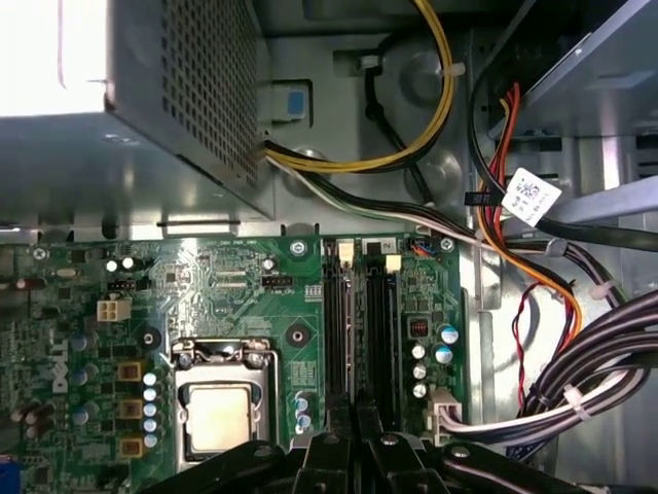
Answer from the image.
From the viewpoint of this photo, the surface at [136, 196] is 134 mm away.
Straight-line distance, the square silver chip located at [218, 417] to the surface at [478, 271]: 146 mm.
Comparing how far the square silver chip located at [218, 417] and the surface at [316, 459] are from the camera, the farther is the square silver chip located at [218, 417].
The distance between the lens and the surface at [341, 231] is 211 mm.
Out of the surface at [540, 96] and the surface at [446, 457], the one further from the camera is the surface at [540, 96].
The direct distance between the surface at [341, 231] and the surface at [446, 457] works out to 127 mm.
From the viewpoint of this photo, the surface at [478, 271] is 204 mm away.
